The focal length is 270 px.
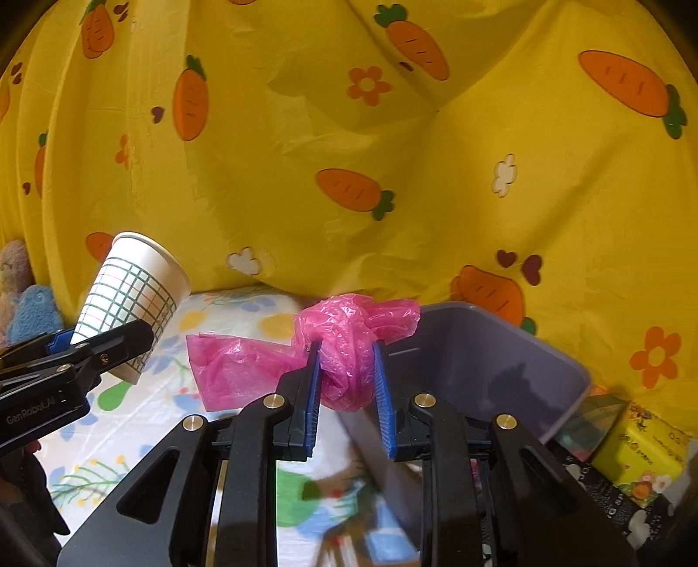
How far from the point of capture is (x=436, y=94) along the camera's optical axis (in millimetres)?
404

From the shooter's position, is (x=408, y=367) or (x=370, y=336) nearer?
(x=370, y=336)

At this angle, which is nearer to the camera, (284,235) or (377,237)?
(284,235)

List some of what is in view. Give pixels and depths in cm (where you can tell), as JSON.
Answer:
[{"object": "grey plastic bin", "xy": [502, 349], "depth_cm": 29.8}, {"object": "crumpled pink plastic bag", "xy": [349, 345], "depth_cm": 11.7}, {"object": "yellow box", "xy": [641, 449]}]

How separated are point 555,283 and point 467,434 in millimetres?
371

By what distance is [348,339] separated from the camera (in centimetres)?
11.8

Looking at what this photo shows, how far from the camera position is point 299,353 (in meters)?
0.119

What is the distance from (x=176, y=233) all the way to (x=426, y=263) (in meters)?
0.508

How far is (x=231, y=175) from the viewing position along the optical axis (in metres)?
0.414

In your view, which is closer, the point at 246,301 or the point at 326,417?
the point at 326,417

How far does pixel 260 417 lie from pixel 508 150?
0.446m

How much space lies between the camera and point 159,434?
217 millimetres

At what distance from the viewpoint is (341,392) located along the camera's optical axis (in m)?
0.115

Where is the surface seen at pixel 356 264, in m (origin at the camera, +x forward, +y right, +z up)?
(0.575, 0.020, 0.045)

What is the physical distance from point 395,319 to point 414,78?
486mm

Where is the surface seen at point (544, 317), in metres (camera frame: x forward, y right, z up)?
(0.338, 0.310, -0.050)

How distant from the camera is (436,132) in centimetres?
45.9

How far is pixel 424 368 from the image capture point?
0.364 metres
